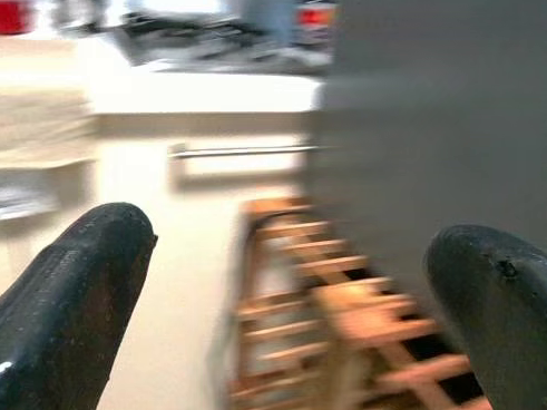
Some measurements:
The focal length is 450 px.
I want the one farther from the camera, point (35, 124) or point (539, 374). point (35, 124)
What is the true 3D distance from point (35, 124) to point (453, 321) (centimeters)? 47
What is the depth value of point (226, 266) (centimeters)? 67
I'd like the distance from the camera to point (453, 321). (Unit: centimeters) 10
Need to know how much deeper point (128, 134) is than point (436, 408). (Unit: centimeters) 16
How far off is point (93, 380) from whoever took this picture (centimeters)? 7
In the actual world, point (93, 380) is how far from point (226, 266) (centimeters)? 60
